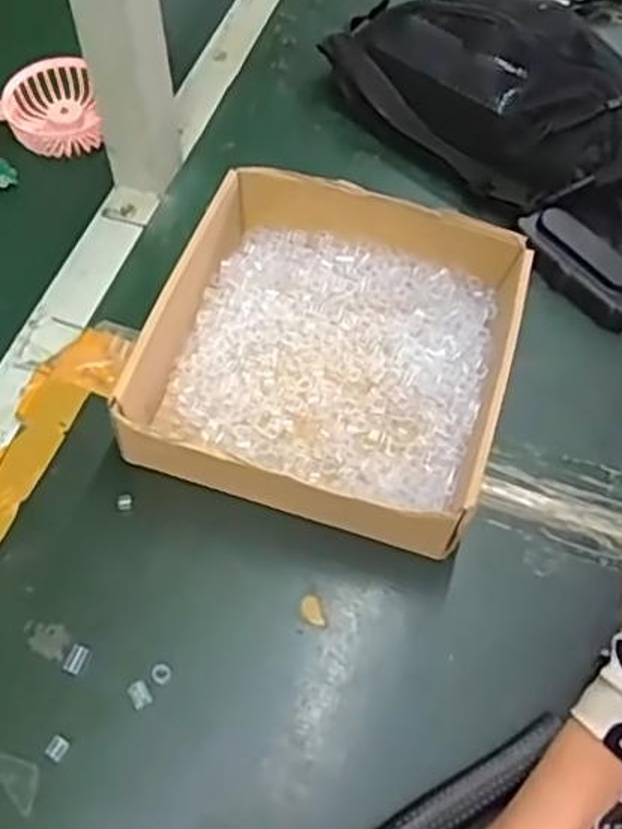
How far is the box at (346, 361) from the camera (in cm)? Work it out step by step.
Edge pixels: (156, 300), (501, 407)
Actual size ≈ 23.2 cm
Size in the image = √((501 − 156)² + (407 − 300)²) = 361 px
Focal length ≈ 840 px
Depth = focal length × actual size ÷ size in the image = 840 × 23.2 ÷ 361 = 54.0 cm
